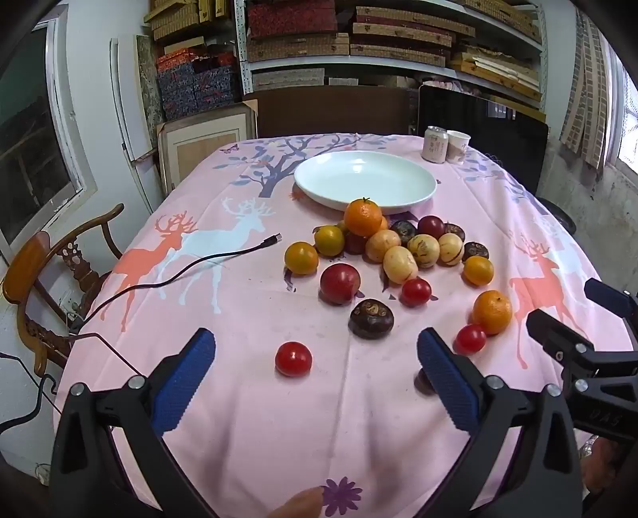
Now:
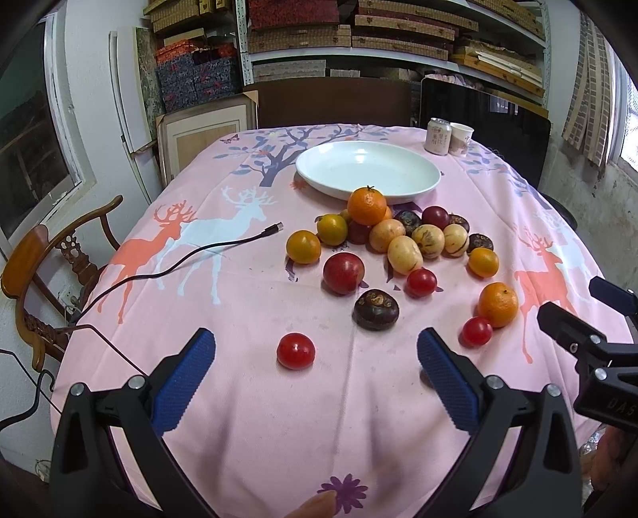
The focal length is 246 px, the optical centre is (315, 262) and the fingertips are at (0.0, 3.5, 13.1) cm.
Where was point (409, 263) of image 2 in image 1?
[404, 273]
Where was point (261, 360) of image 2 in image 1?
[259, 368]
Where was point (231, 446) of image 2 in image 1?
[231, 451]
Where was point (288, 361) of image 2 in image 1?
[286, 368]
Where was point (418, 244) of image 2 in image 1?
[413, 254]
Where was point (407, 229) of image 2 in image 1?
[403, 239]
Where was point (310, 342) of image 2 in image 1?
[307, 350]
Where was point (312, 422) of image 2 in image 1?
[309, 427]
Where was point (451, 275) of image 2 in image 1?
[446, 283]
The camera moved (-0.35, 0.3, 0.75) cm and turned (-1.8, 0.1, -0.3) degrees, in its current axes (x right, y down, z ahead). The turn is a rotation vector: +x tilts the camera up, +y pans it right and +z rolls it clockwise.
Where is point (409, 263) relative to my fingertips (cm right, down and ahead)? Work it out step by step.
Match in image 1: (404, 273)
Lens distortion: small
Corrected for the turn = (404, 273) rotated by (1.8, -0.1, 0.3) degrees = (403, 266)
Shift in x = 403 - 409 = -6 px, too small to triangulate
Depth by eye ≈ 24.0 cm
Right of the camera ≈ 9.7 cm
Down from the camera ≈ 0.1 cm
Offset = (right, down, depth) - fingertips = (9.7, 0.1, 24.0) - (0.0, 3.5, 13.1) = (9.7, -3.4, 10.9) cm
Would the fingertips close on that exact spot? no
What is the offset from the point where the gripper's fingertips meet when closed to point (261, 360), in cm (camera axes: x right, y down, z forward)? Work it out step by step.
Match in image 1: (259, 368)
Lens distortion: small
Corrected for the turn = (259, 368) rotated by (1.8, -0.1, 0.3) degrees = (259, 359)
Shift in x = 259 - 261 = -2 px, too small to triangulate
Depth by eye ≈ 19.8 cm
Right of the camera ≈ -4.7 cm
Down from the camera ≈ 8.5 cm
Offset = (right, down, depth) - fingertips = (-4.7, 8.5, 19.8) - (0.0, 3.5, 13.1) = (-4.7, 5.0, 6.7) cm
Would the fingertips close on that exact spot? no
